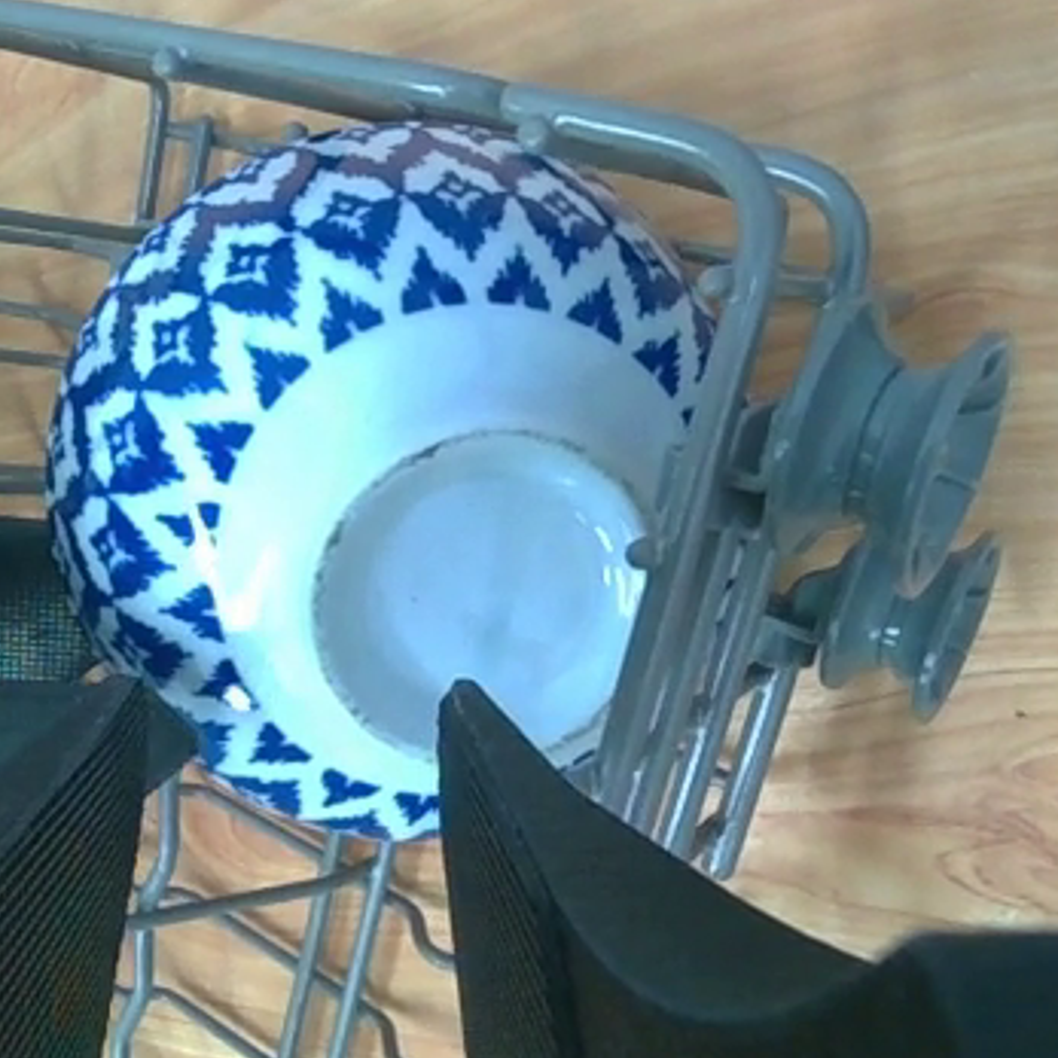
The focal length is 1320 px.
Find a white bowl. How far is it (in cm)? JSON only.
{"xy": [385, 370], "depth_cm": 16.3}
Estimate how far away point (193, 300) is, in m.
0.17
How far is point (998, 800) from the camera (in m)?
0.21
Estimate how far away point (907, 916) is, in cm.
22.6
